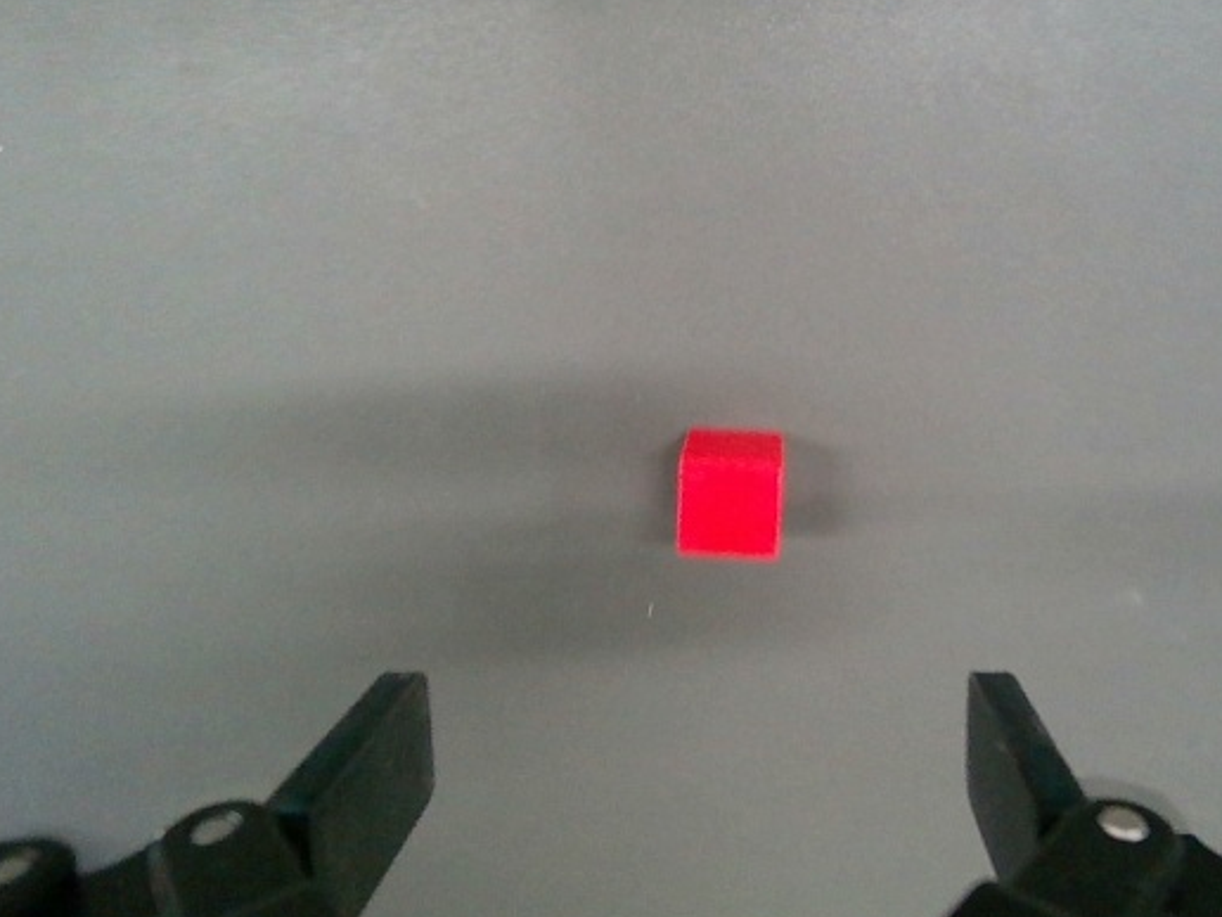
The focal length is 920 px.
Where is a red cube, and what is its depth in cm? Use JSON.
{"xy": [730, 467], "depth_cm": 30.5}
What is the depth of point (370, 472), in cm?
34.8
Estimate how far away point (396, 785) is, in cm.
13.8
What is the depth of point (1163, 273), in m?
0.326
